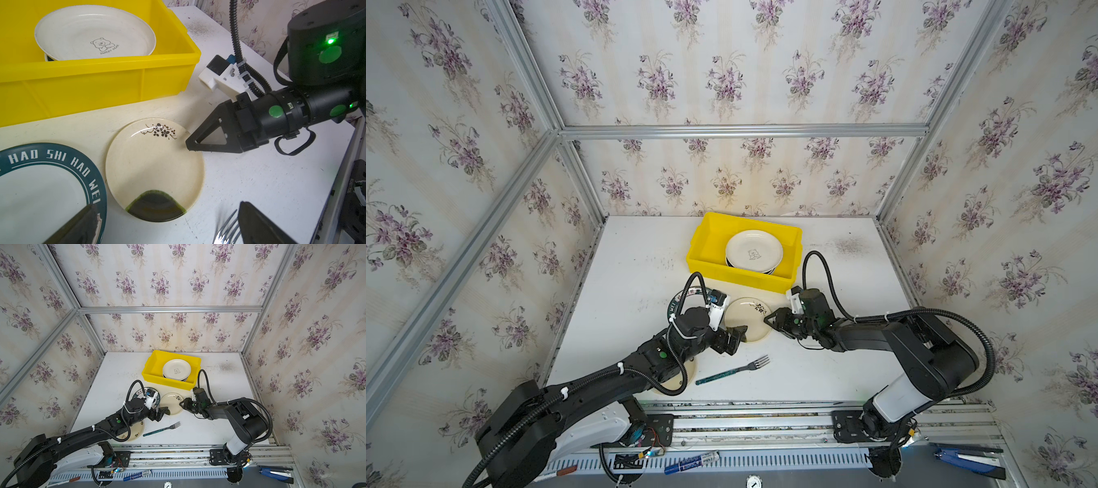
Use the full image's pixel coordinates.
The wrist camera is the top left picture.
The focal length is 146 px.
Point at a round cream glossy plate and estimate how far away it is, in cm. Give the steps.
Pixel: (155, 166)
Edge pixels: (149, 118), (161, 221)
Size in pixels = sqrt((161 - 149)**2 + (221 - 118)**2) = 104 px
True size ~ 15.1 cm
Depth = focal length * true size / size in pixels = 146 * 15.1 / 104 = 21.2 cm
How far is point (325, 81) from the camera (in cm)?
15.2
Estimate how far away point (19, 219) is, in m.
0.17
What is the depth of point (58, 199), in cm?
18.6
